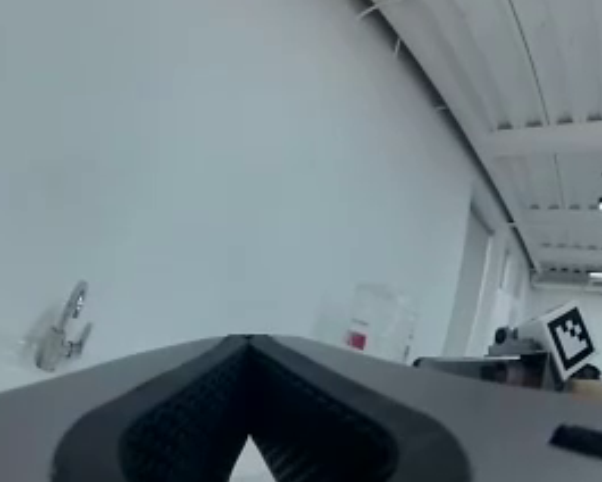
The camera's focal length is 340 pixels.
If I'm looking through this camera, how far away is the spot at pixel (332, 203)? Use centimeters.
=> 162.3
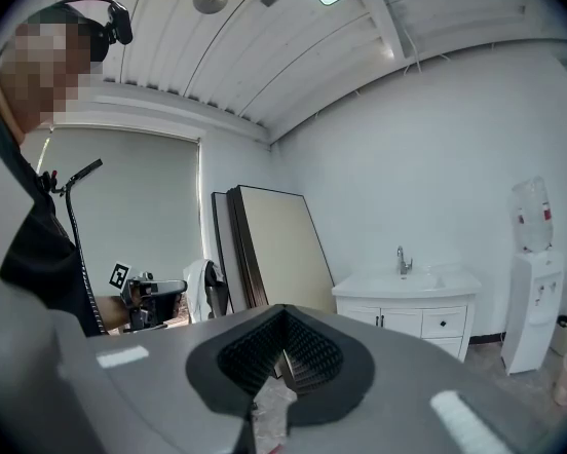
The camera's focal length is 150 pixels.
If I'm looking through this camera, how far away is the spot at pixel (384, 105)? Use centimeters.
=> 121.4
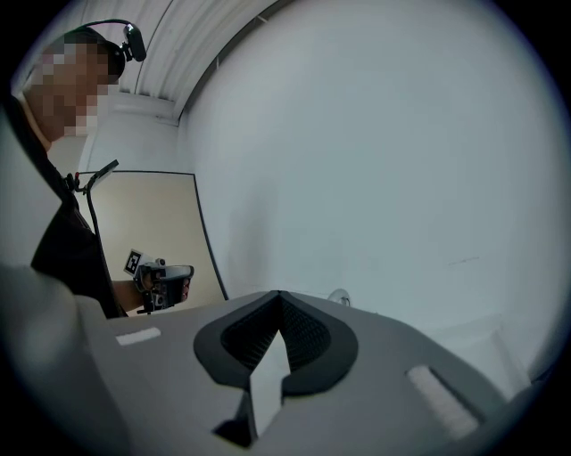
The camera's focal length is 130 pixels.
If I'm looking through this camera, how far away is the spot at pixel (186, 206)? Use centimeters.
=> 85.6
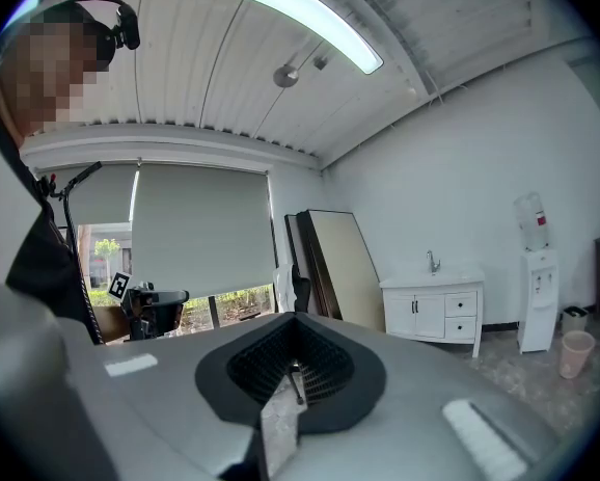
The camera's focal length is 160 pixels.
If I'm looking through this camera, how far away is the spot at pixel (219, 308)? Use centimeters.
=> 182.5
